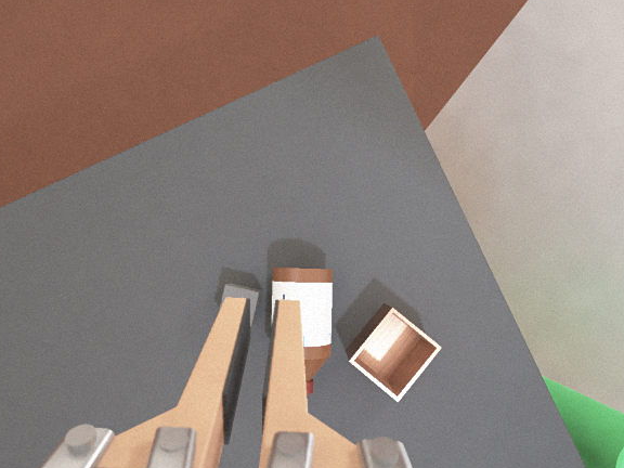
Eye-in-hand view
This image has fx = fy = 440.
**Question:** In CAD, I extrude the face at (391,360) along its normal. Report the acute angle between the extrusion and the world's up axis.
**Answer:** ~0°

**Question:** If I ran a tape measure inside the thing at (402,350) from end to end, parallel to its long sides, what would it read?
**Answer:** ~6.6cm

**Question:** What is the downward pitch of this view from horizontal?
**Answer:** ~85°

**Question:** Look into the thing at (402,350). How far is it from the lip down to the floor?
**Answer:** ~5.9cm

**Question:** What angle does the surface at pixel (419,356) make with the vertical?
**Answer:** ~0°

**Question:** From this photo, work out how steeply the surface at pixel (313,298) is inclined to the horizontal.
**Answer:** ~24°

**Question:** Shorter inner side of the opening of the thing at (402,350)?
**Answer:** ~5.8cm

